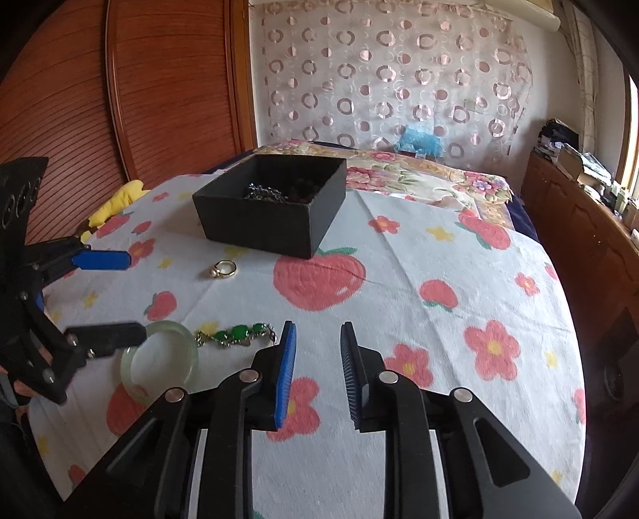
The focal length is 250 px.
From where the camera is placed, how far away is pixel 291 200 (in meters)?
0.279

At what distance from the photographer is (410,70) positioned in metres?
1.327

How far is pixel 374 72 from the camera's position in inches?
56.46

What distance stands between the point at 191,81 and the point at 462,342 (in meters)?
1.306

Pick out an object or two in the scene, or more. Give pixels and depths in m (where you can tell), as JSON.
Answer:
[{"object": "black box", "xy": [272, 204], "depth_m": 0.193}, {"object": "gold ring", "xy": [223, 268]}, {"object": "green-stone bracelet", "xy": [236, 334]}, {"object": "flowered bed", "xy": [399, 168], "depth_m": 1.133}, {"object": "pale jade bangle", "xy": [160, 359]}, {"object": "wooden cabinet", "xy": [579, 224]}]

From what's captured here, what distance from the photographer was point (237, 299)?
0.192 meters

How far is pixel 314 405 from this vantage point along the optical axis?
0.130 metres

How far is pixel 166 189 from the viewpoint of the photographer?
39.3 centimetres

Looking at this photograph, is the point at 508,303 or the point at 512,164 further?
the point at 512,164

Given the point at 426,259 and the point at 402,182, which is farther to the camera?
the point at 402,182

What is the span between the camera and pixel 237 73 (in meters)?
0.992

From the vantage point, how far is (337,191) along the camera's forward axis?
256 mm

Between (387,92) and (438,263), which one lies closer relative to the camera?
(438,263)

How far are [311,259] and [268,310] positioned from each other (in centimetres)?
6.6

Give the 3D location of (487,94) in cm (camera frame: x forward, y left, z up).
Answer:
(116.2, -127.4, 131.5)

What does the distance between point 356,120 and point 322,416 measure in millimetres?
2130

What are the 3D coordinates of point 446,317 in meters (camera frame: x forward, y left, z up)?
(0.171, -0.100, -0.037)

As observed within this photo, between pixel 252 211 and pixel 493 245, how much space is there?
0.266m
